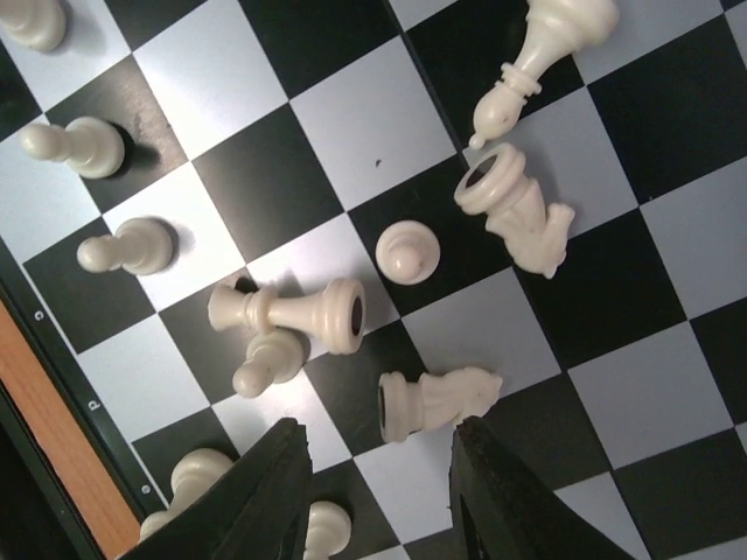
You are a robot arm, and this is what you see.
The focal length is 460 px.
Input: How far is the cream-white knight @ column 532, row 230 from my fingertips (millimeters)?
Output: 58
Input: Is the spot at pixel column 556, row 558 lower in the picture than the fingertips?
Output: Yep.
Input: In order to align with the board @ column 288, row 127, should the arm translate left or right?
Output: left
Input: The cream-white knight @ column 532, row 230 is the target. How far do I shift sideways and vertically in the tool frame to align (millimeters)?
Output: right 35, up 36
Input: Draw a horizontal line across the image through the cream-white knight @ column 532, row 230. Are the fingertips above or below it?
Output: Below.
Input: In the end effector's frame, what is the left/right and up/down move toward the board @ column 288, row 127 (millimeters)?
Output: left 24, up 56
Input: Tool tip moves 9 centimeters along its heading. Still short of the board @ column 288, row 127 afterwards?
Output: Nope.
